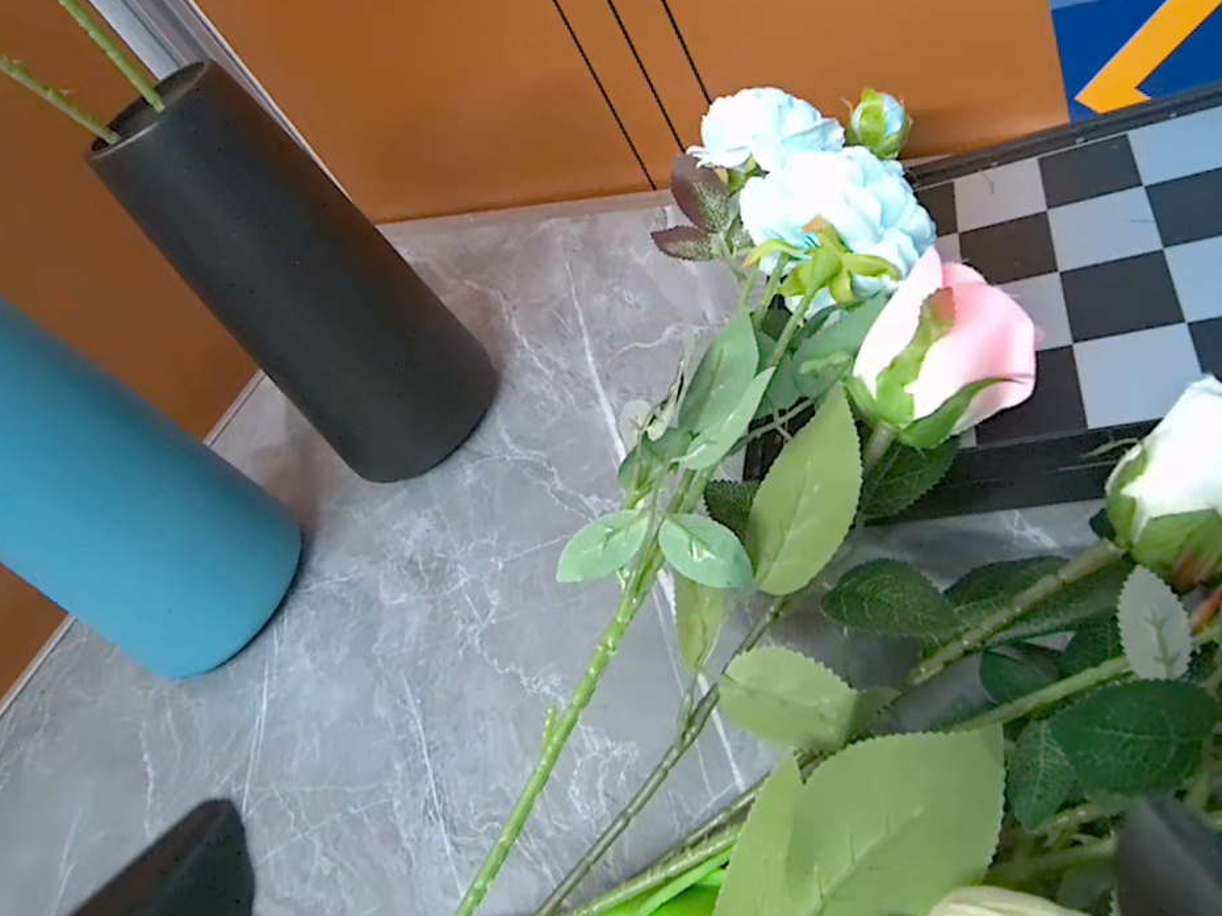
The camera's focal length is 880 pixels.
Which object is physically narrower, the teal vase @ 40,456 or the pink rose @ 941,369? The pink rose.
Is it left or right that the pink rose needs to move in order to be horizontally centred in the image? Left.
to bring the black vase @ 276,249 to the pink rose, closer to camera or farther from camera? Closer.
